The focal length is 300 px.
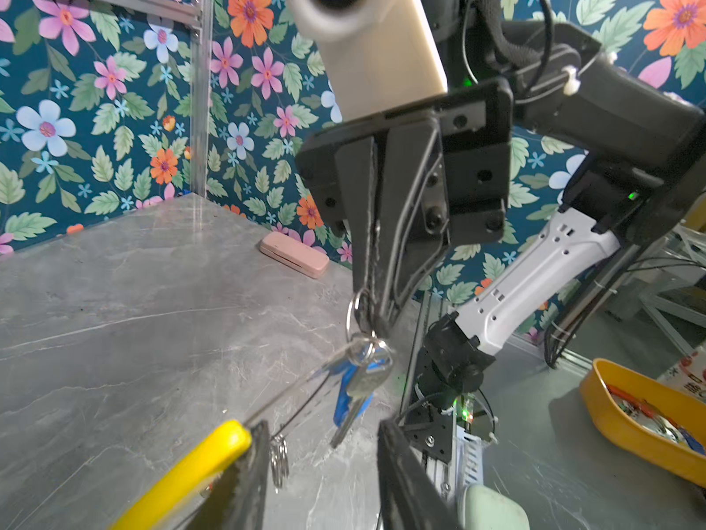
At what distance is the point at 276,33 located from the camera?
0.66 m

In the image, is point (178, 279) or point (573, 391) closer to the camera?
point (178, 279)

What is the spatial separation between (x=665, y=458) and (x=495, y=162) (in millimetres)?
680

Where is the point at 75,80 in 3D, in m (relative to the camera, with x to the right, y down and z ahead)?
(-0.509, -0.317, 0.499)

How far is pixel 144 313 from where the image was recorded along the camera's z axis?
0.46 m

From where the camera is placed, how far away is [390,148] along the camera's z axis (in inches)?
5.06

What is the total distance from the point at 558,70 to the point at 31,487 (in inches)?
22.34

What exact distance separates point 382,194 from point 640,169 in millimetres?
352

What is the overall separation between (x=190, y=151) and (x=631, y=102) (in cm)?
89.6

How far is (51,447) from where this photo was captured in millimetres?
294

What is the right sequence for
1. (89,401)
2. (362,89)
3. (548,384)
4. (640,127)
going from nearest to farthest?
(362,89) → (640,127) → (89,401) → (548,384)

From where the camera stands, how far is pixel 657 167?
320 mm

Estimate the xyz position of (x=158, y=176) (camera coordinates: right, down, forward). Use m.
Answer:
(-0.512, -0.217, 0.733)

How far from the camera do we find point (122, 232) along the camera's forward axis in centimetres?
60.0

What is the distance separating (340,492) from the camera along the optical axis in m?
0.36

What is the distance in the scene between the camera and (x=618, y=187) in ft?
1.17

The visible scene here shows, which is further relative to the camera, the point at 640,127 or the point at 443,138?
the point at 640,127

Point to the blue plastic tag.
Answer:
(343, 403)
